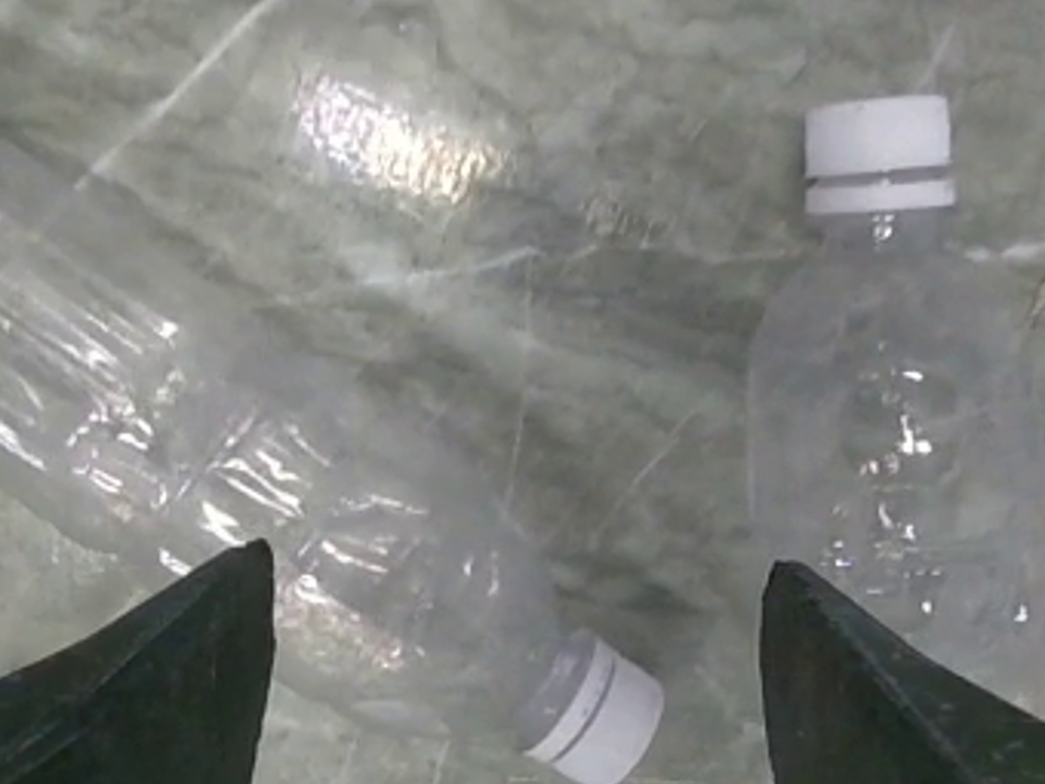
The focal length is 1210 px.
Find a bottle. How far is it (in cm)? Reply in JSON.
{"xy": [1, 299], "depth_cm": 28.1}
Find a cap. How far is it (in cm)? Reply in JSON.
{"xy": [594, 745], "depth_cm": 27.0}
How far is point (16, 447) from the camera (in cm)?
28.3
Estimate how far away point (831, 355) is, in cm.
26.6
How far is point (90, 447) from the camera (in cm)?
28.3
